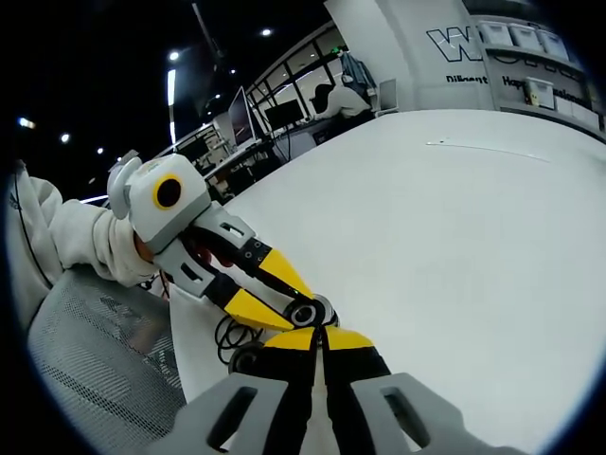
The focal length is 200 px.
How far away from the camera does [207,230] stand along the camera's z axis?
15.3 centimetres

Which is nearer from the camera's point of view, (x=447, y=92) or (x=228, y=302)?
(x=228, y=302)

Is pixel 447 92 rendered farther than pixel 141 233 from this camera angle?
Yes

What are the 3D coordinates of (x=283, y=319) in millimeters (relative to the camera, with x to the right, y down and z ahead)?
(-19, 58, 125)

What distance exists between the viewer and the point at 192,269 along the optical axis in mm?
134

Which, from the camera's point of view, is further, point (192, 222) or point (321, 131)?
point (321, 131)

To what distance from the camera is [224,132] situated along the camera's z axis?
422.5 centimetres

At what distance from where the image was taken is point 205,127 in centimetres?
404.4

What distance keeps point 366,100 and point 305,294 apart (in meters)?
2.487

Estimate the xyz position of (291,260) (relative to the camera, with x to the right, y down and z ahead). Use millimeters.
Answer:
(-24, 31, 227)

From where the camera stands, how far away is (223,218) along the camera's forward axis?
16.2 centimetres

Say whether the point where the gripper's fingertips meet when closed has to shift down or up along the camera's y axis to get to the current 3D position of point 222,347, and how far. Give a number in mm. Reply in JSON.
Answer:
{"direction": "down", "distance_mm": 47}

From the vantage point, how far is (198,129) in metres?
3.986

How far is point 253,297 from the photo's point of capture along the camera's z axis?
0.129 m

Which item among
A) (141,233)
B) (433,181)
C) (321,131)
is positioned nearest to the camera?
(141,233)

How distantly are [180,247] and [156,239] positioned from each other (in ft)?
0.081

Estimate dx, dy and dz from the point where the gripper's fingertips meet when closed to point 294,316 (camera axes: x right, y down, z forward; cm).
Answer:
(-1.6, -0.2, 1.0)

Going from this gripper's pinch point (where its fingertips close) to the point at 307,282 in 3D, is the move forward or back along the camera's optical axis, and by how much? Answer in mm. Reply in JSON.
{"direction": "forward", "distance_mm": 64}

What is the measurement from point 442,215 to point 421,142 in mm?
298

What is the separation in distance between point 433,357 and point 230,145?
479.2 centimetres

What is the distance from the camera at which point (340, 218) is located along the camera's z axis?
257 mm

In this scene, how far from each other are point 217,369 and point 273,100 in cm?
509.5

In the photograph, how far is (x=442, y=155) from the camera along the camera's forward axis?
11.42 inches

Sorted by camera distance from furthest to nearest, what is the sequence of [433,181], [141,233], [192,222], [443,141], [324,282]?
[443,141] > [433,181] > [324,282] > [192,222] > [141,233]

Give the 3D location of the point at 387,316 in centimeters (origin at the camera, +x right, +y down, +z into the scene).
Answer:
(5.4, 6.0, 12.8)

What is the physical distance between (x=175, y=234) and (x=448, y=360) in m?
0.214

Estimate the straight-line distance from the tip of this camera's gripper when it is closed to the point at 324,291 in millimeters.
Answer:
48
